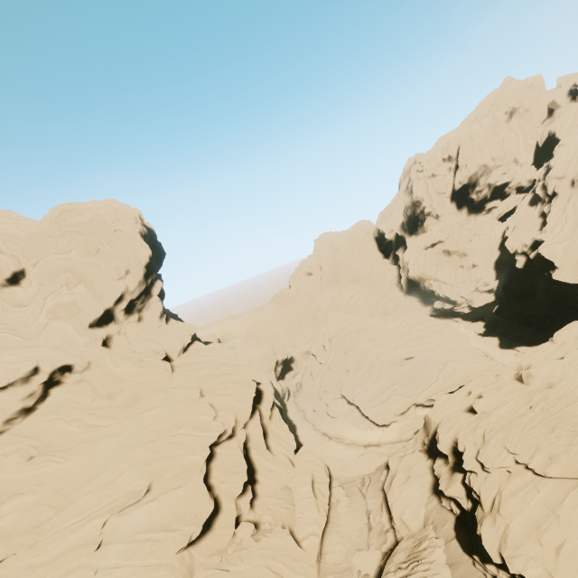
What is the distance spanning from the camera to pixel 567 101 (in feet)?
185

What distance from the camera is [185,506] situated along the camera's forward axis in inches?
847

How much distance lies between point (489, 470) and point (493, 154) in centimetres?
6295

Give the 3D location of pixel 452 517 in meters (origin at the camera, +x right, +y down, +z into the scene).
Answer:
(11.62, 16.33, 20.61)

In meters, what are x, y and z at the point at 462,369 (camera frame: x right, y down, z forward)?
(25.92, 12.05, 43.09)

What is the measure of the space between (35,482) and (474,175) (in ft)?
258

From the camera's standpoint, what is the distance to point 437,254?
65000 millimetres

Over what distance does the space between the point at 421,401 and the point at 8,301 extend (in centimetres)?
5256

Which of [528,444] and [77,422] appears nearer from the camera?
[528,444]

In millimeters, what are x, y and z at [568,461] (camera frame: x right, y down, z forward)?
(14410, 8916, 14898)

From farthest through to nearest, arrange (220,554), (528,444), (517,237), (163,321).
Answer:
(517,237) → (163,321) → (220,554) → (528,444)

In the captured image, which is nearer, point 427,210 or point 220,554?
point 220,554

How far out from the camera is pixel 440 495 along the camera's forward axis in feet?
73.1

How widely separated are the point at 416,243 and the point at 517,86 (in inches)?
1595

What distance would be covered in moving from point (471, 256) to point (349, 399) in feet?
131

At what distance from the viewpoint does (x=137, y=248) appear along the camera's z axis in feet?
113

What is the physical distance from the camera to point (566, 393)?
1959cm

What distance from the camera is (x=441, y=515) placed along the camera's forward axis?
2136 cm

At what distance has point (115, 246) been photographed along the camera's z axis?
3369 cm

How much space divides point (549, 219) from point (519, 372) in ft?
110

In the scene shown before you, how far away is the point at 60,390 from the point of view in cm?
2670

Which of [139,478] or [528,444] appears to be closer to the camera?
[528,444]

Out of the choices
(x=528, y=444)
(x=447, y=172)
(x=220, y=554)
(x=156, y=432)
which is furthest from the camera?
(x=447, y=172)
